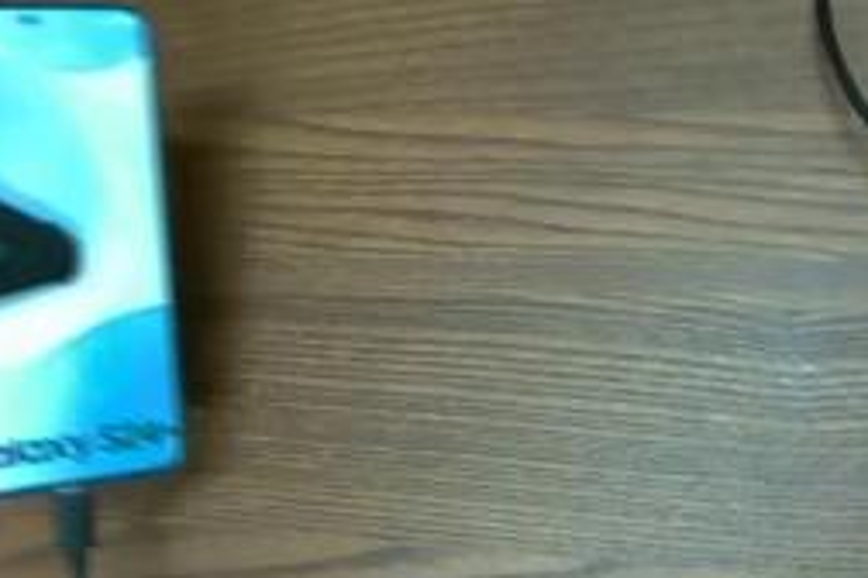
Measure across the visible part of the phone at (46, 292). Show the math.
Physical size ~ 15.7 cm
Edge pixels: (22, 5), (63, 485)
Apparent size = sqrt((63 - 22)**2 + (485 - 5)**2) = 482 px
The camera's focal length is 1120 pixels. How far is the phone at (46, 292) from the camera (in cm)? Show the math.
Depth = focal length * physical size / apparent size = 1120 * 15.7 / 482 = 36.5 cm
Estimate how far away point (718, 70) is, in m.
0.425
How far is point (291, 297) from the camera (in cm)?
43.6
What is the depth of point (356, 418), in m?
0.420
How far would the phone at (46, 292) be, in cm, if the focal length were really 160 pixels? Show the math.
Depth = focal length * physical size / apparent size = 160 * 15.7 / 482 = 5.2 cm
